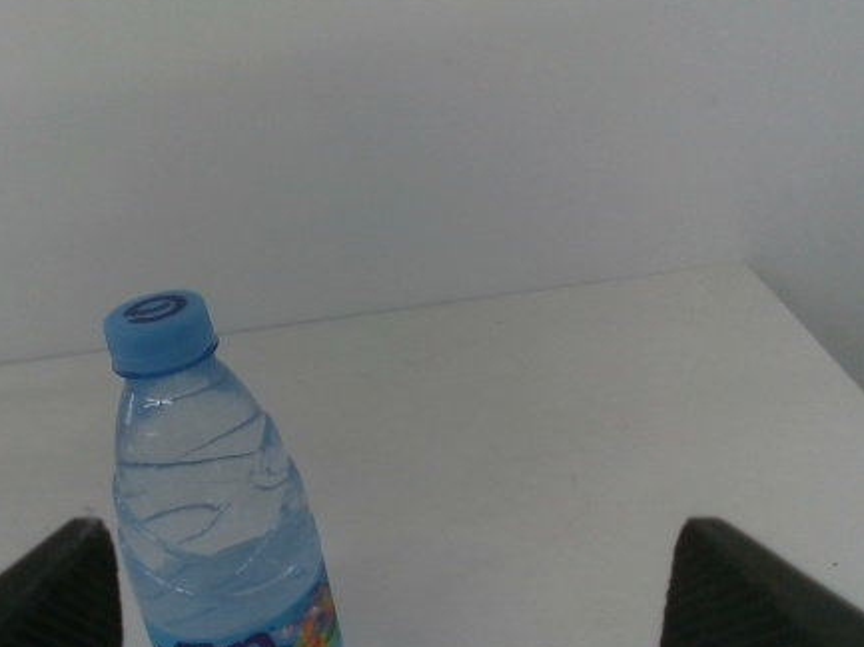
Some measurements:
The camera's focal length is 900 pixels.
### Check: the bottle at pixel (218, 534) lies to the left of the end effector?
Yes.

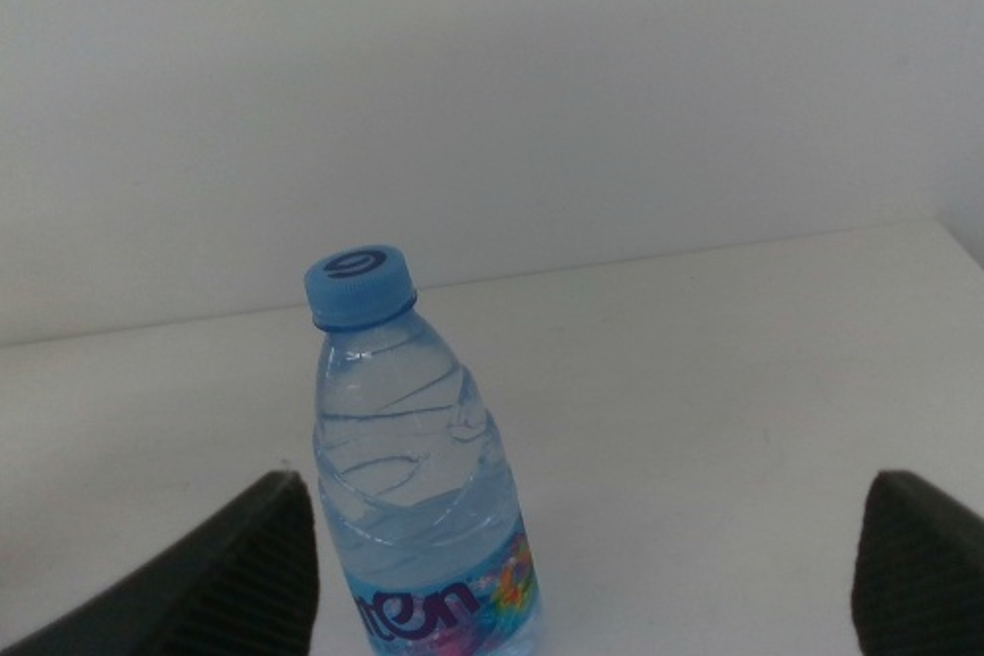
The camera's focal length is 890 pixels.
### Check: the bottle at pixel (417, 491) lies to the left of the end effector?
Yes.

